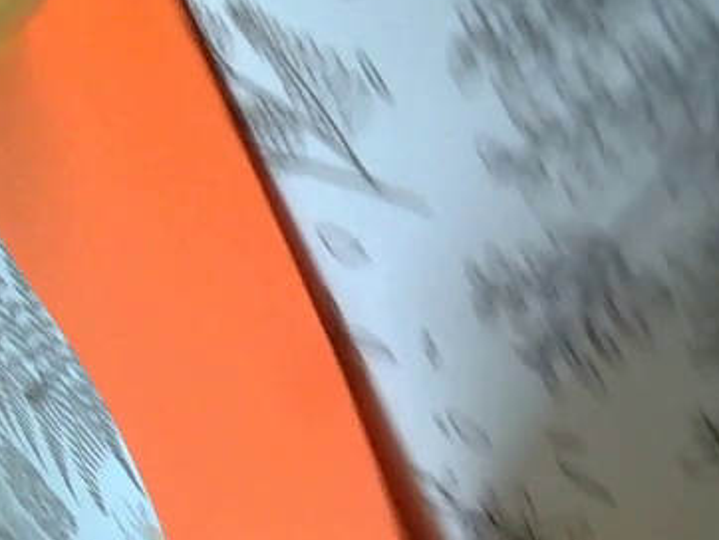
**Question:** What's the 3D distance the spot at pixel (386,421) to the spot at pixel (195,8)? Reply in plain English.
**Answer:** 4.9 cm or so.

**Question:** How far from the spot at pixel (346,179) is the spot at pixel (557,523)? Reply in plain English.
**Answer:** Best guess: 4.0 cm.

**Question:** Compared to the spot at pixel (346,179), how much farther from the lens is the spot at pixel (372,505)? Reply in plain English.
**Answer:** 2.3 cm more distance.

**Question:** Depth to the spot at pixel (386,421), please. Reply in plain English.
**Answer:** Depth: 9.1 cm.

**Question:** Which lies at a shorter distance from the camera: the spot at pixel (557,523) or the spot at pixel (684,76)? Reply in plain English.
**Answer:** The spot at pixel (684,76) sits closer.

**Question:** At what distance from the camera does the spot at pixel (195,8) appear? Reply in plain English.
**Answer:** It's 8.4 cm away.

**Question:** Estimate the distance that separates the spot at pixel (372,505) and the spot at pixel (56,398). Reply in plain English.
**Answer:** Looks like 12.4 cm.

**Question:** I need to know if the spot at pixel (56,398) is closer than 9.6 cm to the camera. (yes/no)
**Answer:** no

